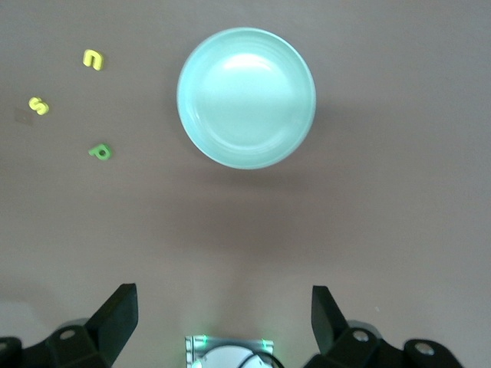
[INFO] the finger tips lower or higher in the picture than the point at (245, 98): Lower.
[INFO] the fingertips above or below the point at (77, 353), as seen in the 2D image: Above.
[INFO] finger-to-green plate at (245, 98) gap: 34.1 centimetres.
